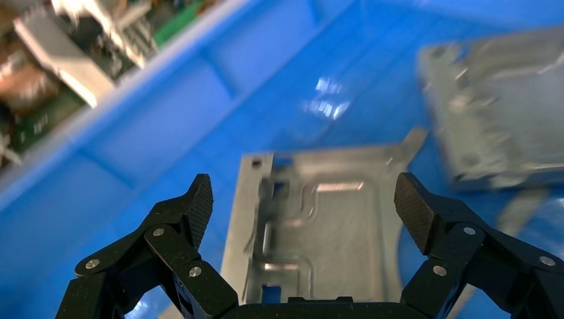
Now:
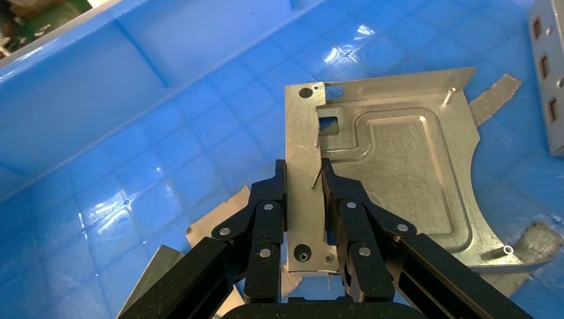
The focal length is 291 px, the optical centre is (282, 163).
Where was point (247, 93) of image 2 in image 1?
hidden
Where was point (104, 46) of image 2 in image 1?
[65, 166]
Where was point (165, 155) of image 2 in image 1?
hidden
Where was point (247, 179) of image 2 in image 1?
hidden
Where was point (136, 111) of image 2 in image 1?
[101, 213]
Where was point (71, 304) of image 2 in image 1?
out of view
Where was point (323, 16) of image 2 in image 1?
[261, 103]
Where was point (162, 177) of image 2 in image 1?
hidden
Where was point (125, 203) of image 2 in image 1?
hidden
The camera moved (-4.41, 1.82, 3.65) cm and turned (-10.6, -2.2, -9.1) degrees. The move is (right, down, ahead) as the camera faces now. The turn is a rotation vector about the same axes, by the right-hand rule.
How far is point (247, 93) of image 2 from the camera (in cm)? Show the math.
Same point in image 1: hidden, so can't triangulate
Estimated depth ~ 30.5 cm
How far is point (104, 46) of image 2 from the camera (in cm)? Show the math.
Same point in image 1: (65, 166)
Lens distortion: small
Corrected for the turn = (65, 166) rotated by (10.6, 2.2, 9.1) degrees = (83, 79)
Disparity in y = 79 - 46 = 33 px
Pixels from centre = 79 - 163 = -84 px
Depth = (focal length * move down - pixels from centre * move ahead) / disparity = (291 * 1.82 - (-84) * 3.65) / 33 = (529.62 - (-306.6)) / 33 = 836.22 / 33 = 25.3 cm
